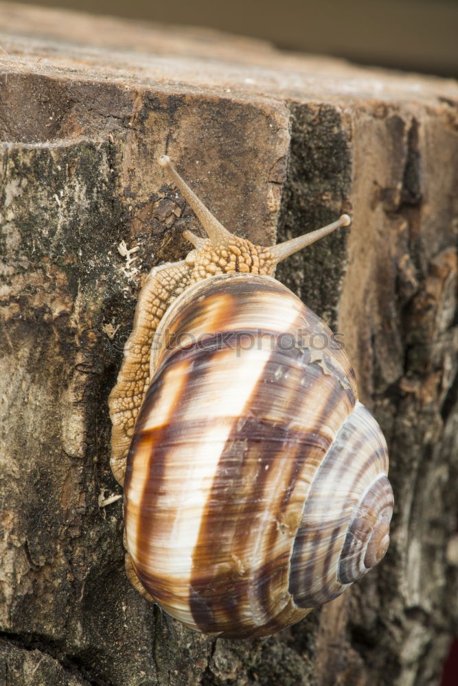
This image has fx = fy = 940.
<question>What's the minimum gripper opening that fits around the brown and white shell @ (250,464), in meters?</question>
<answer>Roughly 0.041 meters</answer>
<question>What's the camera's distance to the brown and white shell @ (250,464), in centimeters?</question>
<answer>Roughly 10.5 centimeters</answer>
